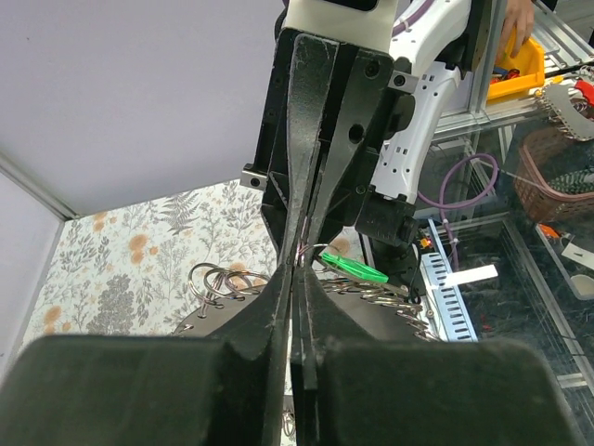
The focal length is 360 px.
Less than 50 cm from the camera: is that where the spot at (367,146) is? Write 1 for yes and 0 for no.
=> 1
Quick one: depth of the spot at (142,140)? Give it in cm. Tell me briefly.
=> Approximately 79.4 cm.
Which of the spot at (262,330) and the spot at (58,239) is at the greater distance from the camera? Answer in a sentence.
=> The spot at (58,239) is more distant.
